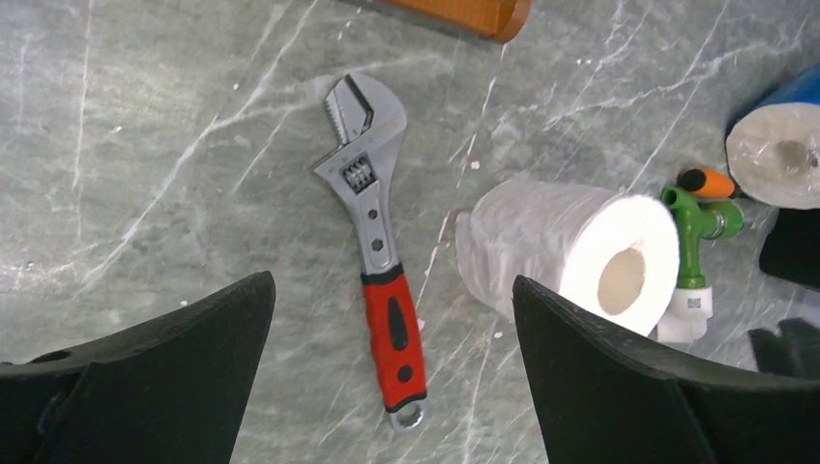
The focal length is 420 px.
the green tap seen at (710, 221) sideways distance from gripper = 29.2 cm right
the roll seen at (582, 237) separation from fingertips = 12.3 cm
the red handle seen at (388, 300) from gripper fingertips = 13.2 cm
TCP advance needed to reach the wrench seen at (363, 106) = 13.2 cm
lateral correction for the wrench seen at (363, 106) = 2.2 cm left
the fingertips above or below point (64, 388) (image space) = above
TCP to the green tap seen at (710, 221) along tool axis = 18.0 cm
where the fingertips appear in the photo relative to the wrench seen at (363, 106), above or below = below
